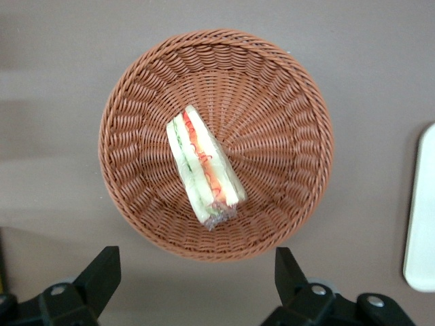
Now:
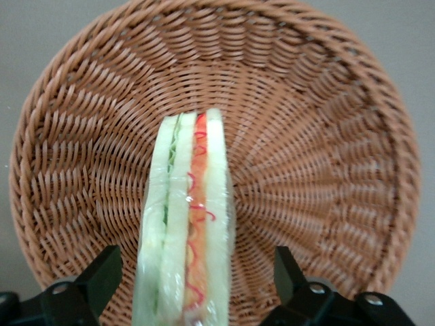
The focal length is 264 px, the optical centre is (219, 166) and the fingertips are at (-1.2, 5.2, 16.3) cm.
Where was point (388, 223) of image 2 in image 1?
[319, 147]
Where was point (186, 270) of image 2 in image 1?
[209, 184]
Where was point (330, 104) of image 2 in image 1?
[273, 83]
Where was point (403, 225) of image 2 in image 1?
[325, 143]
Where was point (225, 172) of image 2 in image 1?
[208, 134]
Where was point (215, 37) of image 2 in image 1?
[197, 58]
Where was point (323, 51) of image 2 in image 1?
[260, 56]
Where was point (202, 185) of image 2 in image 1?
[199, 145]
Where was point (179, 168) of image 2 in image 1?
[185, 144]
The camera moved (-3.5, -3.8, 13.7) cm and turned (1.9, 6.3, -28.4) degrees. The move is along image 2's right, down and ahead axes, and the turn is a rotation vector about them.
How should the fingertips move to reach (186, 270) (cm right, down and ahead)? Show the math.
In image 1: (209, 184)
Lens distortion: small
Without the rotation = (209, 184) rotated by (-1.9, -6.3, 28.4) degrees = (171, 179)
Disparity in y = 179 - 270 = -91 px
Pixels from centre = 179 - 166 = 13 px
Depth = (focal length · move down - pixels from centre · move ahead) / disparity = (264 · (-3.8) - 13 · 13.7) / (-91) = (-1003.2 - 178.1) / (-91) = -1181.3 / (-91) = 13.0 cm
Right of the camera = (x - centre x) · depth / focal length = (186 - 219) · 13.0 / 264 = -1.6 cm
Down from the camera = (y - centre y) · depth / focal length = (270 - 166) · 13.0 / 264 = 5.1 cm
From the fingertips = (right, down, depth) - fingertips = (-1.6, 5.1, 13.0) - (-1.2, 5.2, 16.3) = (-0.4, -0.1, -3.3) cm
Would the fingertips close on that exact spot? maybe
